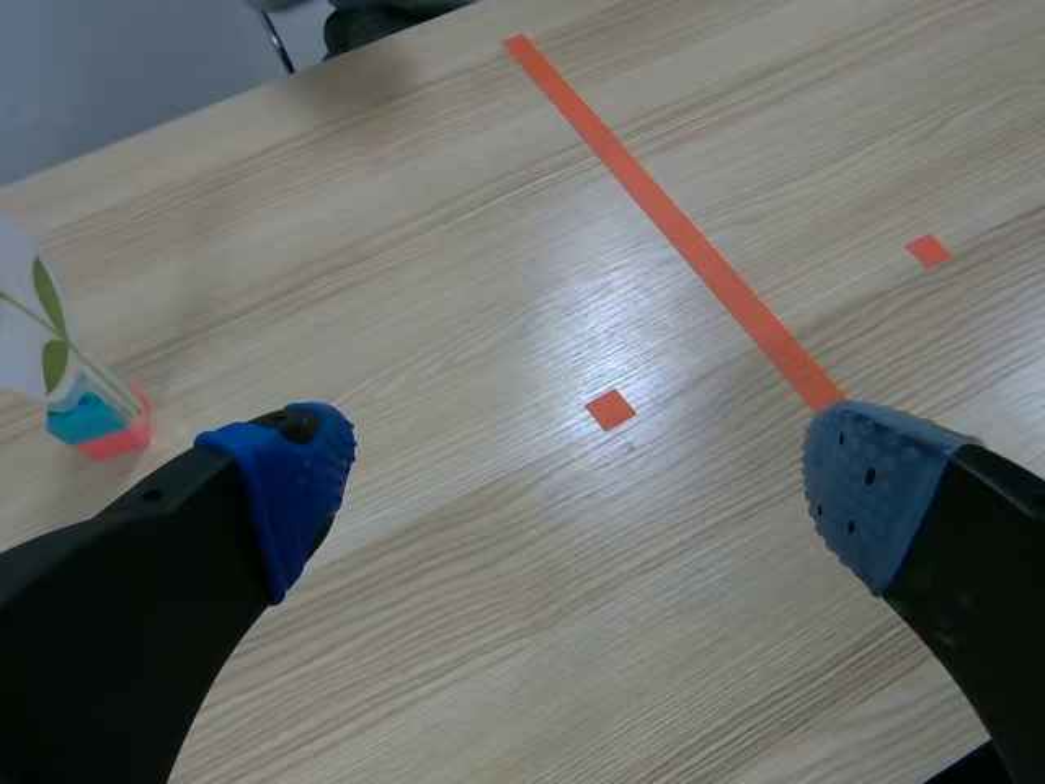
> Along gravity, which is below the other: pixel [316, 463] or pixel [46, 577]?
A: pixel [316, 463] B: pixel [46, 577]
A
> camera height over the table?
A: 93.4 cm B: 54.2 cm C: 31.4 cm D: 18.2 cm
C
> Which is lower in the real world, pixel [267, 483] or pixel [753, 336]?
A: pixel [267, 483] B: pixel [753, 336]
B
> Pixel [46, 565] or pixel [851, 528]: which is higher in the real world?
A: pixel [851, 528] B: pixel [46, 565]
B
